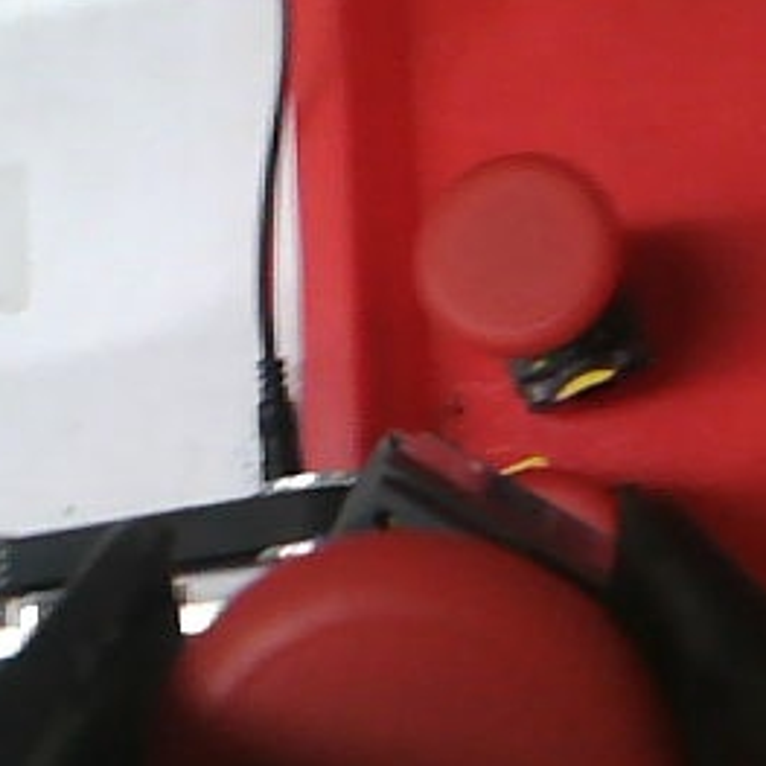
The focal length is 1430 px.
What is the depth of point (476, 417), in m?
0.33
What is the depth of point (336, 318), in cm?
31.5
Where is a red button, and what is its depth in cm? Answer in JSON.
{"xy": [519, 243], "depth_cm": 25.9}
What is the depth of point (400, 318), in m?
0.33
